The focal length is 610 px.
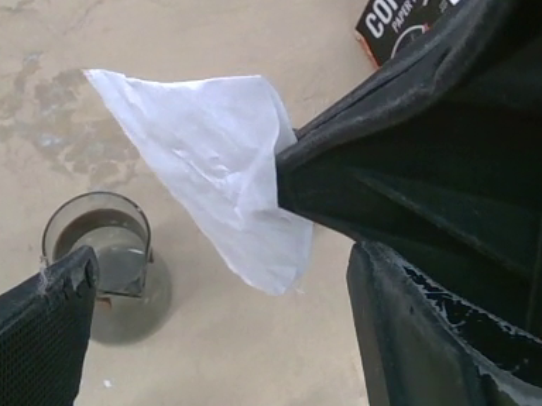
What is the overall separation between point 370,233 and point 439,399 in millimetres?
65

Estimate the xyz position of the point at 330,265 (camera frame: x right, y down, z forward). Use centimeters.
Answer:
(5.4, 5.6, 55.6)

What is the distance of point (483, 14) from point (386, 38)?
55.7cm

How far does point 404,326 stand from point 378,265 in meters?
0.025

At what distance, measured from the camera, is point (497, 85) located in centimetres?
9.8

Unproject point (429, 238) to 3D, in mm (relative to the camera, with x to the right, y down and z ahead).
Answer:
(37, 8, 142)

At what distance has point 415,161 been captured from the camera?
12.9 centimetres

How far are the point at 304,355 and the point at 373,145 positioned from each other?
0.413m

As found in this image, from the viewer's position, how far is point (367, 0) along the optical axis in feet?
2.275

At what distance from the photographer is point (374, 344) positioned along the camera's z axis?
141 millimetres

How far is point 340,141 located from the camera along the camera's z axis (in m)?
0.136

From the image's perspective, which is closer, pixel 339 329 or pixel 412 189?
pixel 412 189

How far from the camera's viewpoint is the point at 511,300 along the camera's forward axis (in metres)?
0.134

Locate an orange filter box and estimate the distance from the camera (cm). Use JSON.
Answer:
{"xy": [408, 9], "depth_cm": 57.8}

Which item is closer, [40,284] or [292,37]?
[40,284]

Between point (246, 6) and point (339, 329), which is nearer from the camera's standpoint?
point (339, 329)

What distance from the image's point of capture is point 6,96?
59.2 cm

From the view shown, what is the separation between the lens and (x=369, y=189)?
5.63 inches
